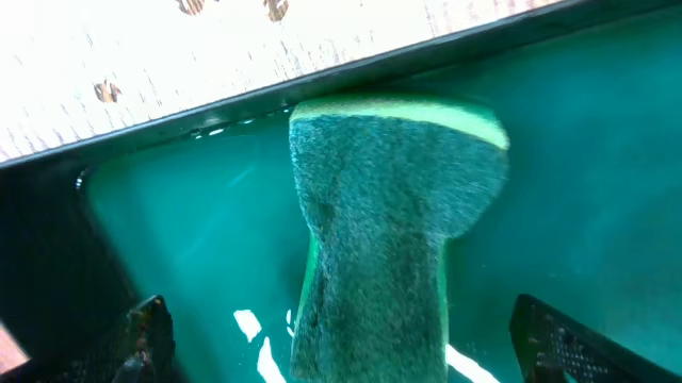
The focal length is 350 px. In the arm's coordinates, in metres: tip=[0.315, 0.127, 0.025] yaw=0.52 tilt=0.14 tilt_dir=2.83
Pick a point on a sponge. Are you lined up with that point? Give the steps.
Sponge: pixel (399, 154)
Spot straight below the gripper: (339, 303)
Error right in the image ~ 0.014 m
Error up in the image ~ 0.044 m
Image right, in the arm's axes = (cos(yaw), sin(yaw)) = (cos(0.52), sin(0.52)) = (0.868, 0.497)
Image up, in the arm's axes = (-sin(yaw), cos(yaw)) = (-0.497, 0.868)
Move = error right * image right + error up * image up = 0.014 * (0.868, 0.497) + 0.044 * (-0.497, 0.868) = (-0.010, 0.045) m
Goal = tip + move = (0.315, 0.127) + (-0.010, 0.045) = (0.305, 0.172) m
Distance to move = sqrt((-0.010)**2 + 0.045**2) = 0.046 m
Lined up (within 0.02 m)? 0.046 >= 0.02, so no
